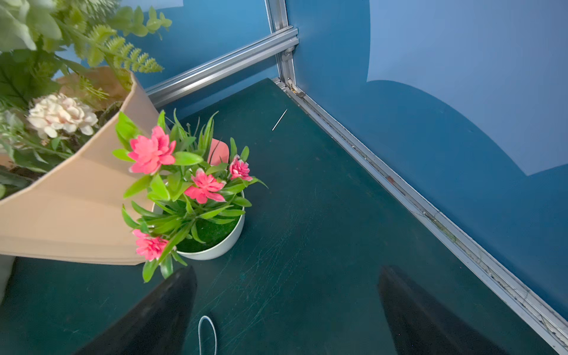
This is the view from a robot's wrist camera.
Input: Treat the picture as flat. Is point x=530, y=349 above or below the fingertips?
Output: below
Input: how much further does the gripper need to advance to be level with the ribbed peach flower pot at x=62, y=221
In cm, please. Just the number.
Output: 7.0
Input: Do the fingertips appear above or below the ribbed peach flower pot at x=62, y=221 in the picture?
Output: below
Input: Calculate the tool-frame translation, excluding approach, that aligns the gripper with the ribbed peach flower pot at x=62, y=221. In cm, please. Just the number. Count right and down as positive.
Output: -19.1, 2.6
